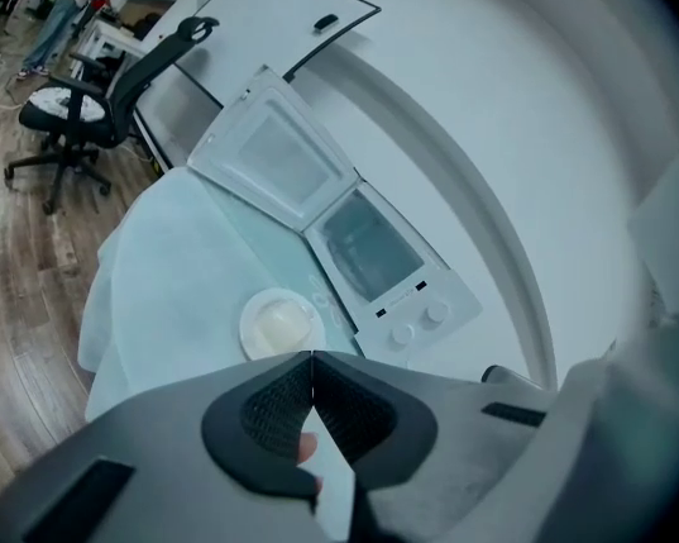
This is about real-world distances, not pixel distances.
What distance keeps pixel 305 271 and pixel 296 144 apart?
294 millimetres

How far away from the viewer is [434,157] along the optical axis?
0.845m

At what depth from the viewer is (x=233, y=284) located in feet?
0.774

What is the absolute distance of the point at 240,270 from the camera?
26.6 cm

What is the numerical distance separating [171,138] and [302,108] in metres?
1.438

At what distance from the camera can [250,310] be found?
0.721 feet

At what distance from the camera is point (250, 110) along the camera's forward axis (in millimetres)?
258

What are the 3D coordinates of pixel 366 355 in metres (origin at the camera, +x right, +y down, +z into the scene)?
(0.057, 0.174, 0.385)

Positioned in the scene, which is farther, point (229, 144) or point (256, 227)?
point (256, 227)

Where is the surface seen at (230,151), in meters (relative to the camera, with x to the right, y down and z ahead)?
(-0.212, -0.241, 0.300)

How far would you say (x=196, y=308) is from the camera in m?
0.169

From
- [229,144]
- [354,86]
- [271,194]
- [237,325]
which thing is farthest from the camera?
[354,86]

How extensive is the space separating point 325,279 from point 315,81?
1.133 metres

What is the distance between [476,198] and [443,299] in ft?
2.806

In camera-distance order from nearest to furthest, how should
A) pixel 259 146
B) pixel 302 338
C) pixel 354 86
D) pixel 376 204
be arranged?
pixel 302 338
pixel 259 146
pixel 376 204
pixel 354 86

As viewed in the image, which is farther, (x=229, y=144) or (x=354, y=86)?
(x=354, y=86)

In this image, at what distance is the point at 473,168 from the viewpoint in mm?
728

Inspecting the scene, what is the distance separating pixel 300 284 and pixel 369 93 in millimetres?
1090

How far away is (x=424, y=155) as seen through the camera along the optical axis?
2.783 feet

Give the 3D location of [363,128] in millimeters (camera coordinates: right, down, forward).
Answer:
(144, -738, 847)

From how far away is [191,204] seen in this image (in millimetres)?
249

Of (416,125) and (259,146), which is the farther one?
(416,125)

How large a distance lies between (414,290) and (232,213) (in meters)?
0.411
